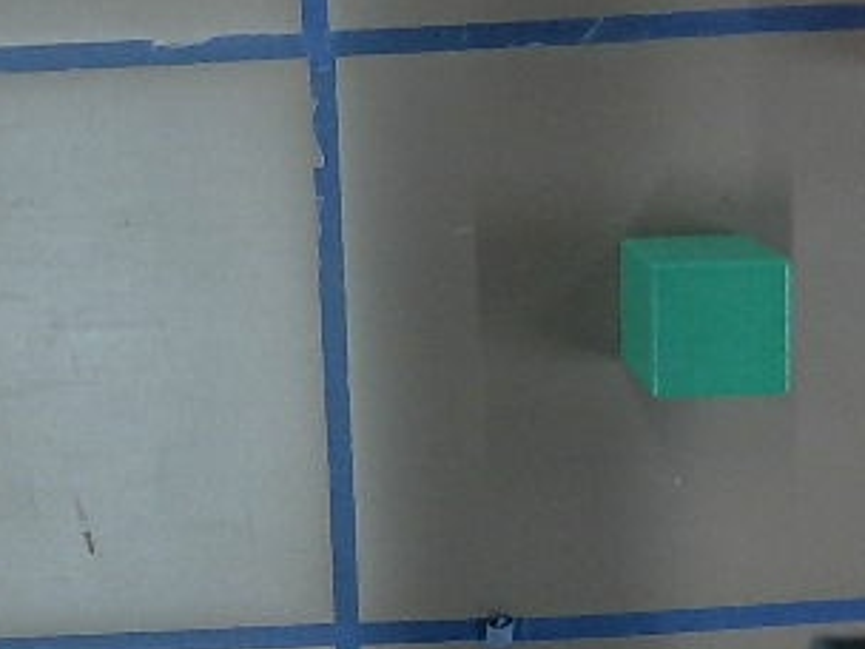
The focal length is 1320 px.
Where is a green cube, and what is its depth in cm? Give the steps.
Pixel: (704, 297)
Edges: (621, 317), (792, 317)
Span in the image = 792 − 621 = 171 px
Physical span ≈ 6.1 cm
Depth = focal length × physical span ÷ span in the image = 1320 × 6.1 ÷ 171 = 47.1 cm
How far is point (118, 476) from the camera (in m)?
0.53
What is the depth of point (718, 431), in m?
0.52
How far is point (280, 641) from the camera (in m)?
0.54
